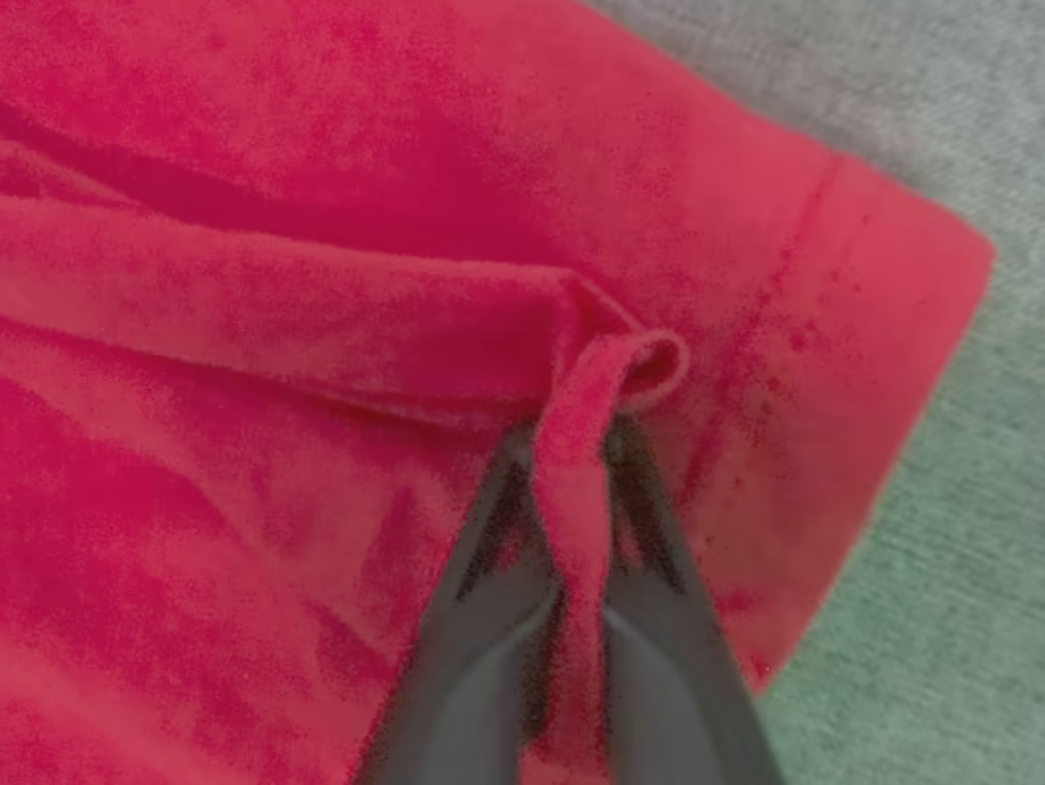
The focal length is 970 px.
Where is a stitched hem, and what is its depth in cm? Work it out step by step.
Pixel: (803, 298)
Opposite edges: (722, 378), (892, 467)
Size in the image = √((892 - 722)² + (467 - 378)²) = 192 px
Actual size ≈ 2.2 cm
Distance = focal length · actual size / size in the image = 970 · 2.2 / 192 = 11.1 cm
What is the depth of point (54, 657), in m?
0.112
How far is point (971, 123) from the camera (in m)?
0.112
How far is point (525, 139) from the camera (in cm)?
10.5
